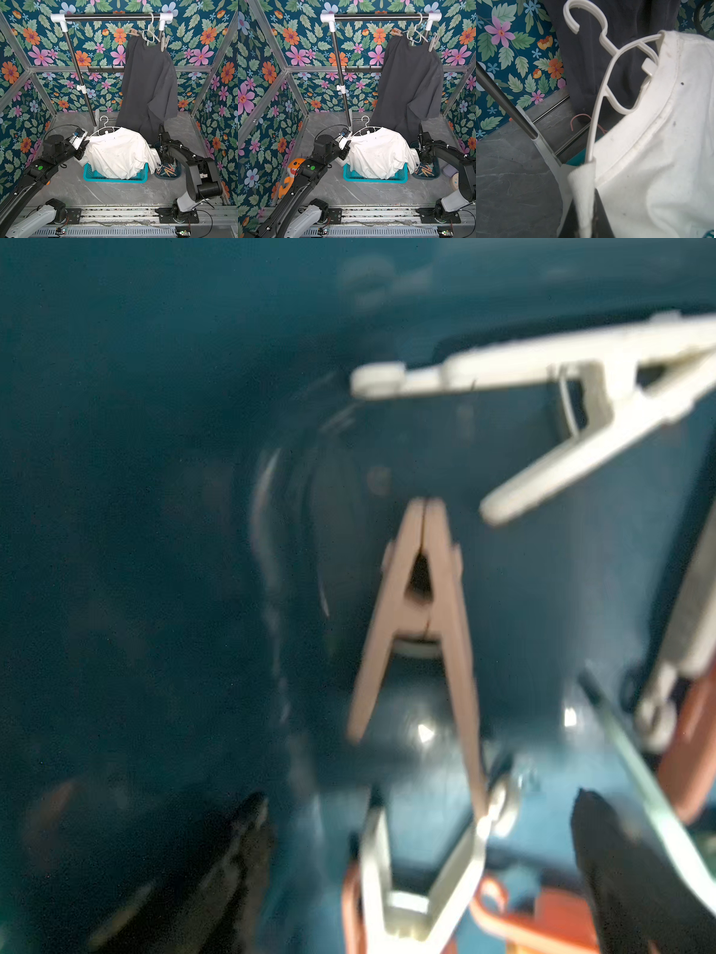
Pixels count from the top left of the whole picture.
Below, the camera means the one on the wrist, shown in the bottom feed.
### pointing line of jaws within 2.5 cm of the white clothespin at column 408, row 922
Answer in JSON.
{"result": false}

